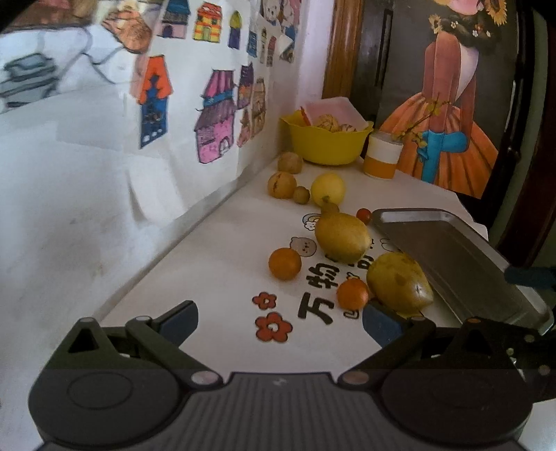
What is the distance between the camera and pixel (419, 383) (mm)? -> Pixel (419, 383) sits about 51 millimeters away.
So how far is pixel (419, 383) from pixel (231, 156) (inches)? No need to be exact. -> It's about 13 inches.
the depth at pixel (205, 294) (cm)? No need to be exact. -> Depth: 22 centimeters.
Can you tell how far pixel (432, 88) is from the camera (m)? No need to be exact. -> 0.69 meters.
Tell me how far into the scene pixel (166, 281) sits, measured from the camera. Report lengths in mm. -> Around 224 millimeters.
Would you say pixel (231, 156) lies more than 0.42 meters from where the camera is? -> No.
